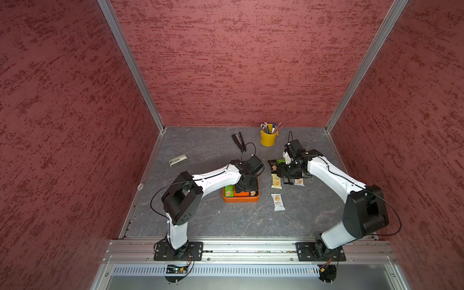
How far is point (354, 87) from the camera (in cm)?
99.8
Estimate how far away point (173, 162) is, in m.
1.03
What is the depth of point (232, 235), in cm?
80.1
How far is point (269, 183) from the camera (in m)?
0.96
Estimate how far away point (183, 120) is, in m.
1.23
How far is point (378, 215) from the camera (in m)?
0.46
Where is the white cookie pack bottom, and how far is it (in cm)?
(279, 205), 87.6 cm
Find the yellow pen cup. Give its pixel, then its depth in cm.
(268, 140), 110.9 cm
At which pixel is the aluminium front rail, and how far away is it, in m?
(215, 251), 0.767 m
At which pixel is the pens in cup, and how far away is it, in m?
(272, 128), 1.094 m
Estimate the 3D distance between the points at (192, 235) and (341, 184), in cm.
66.0
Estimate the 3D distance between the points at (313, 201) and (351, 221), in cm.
44.7
